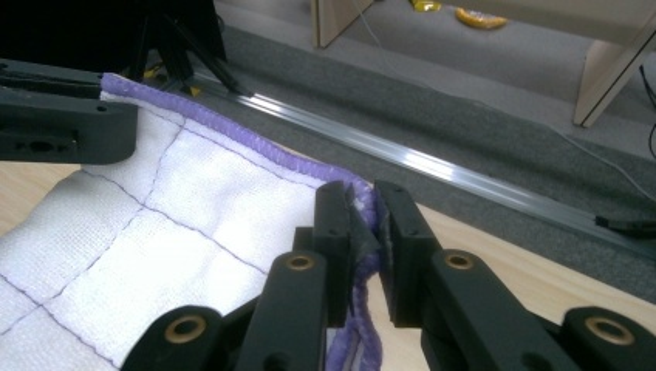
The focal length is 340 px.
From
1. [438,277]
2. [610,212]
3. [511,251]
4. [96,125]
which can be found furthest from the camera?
[610,212]

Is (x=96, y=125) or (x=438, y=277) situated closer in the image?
(x=438, y=277)

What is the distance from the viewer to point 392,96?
1.402 m

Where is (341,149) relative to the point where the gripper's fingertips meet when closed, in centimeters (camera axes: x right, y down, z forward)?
(4.2, -14.0, 113.0)

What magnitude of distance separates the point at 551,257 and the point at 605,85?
65.8 centimetres

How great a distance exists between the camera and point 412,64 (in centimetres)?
153.8

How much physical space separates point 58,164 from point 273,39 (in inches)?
57.87

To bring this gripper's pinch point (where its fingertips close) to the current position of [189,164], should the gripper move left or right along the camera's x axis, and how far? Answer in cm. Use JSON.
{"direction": "left", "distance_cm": 5.7}

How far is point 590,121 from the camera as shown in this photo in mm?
1256

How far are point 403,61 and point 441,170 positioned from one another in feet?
2.158

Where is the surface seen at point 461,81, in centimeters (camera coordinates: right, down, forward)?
(58.8, -45.6, 146.4)

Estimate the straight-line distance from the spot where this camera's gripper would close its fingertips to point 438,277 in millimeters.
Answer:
53

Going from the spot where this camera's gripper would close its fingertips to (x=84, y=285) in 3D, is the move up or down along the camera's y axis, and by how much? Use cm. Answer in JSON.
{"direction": "down", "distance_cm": 2.5}

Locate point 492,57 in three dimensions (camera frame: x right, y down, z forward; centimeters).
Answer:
(77.5, -59.8, 156.6)

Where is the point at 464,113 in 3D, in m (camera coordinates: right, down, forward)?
(0.550, -0.287, 1.340)

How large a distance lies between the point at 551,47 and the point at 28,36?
203.6 centimetres

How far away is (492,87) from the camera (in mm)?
1434

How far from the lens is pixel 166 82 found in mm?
1466

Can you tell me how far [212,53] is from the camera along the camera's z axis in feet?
4.611

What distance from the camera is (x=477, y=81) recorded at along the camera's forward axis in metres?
1.464

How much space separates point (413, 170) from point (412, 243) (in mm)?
1151

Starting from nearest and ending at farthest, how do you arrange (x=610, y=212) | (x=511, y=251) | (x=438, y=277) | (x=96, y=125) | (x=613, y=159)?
(x=438, y=277) → (x=96, y=125) → (x=511, y=251) → (x=610, y=212) → (x=613, y=159)

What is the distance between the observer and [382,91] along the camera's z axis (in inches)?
55.94

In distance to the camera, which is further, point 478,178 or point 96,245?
point 478,178

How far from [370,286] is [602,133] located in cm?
142.1

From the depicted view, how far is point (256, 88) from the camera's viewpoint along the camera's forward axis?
1.451 meters

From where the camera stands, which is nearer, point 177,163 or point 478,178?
point 177,163
